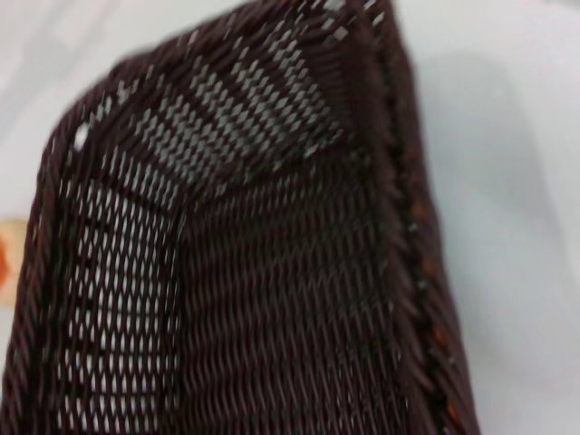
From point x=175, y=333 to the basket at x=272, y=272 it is 2.8 inches.
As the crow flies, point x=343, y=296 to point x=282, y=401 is 2.5 inches.
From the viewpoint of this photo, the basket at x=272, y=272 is 12.4 inches away.
